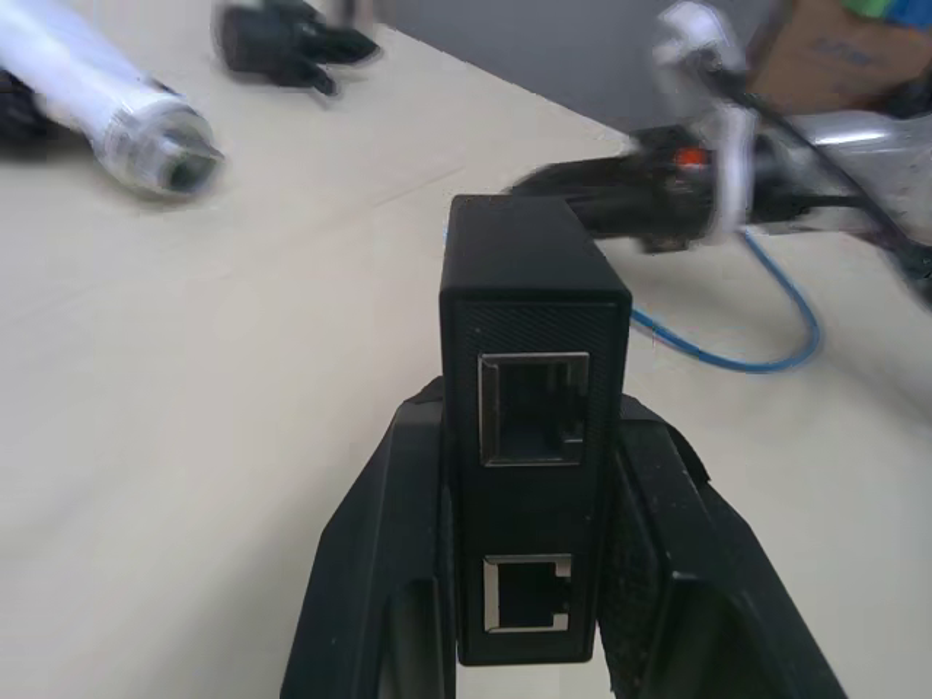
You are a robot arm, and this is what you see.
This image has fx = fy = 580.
Measured along its longest side, the small black box @ (535,306) is about 73 millimeters.
The estimated width of the small black box @ (535,306) is 20 millimeters.
From where the picture was taken, the small black box @ (535,306) is about 64 millimeters away.
